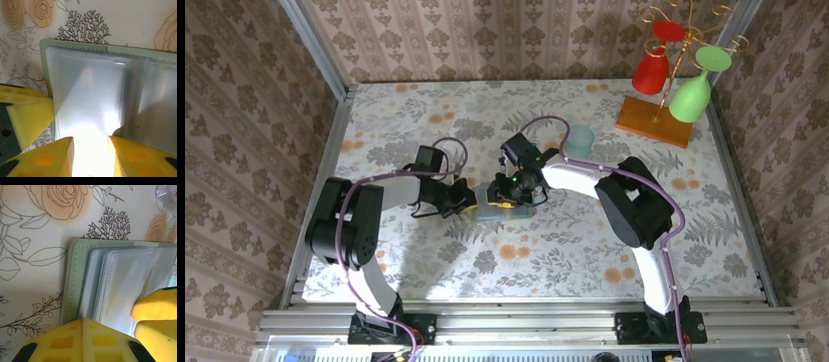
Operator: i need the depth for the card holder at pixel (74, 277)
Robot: 80 mm
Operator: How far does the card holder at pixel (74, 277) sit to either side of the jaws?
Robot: left: 5 mm
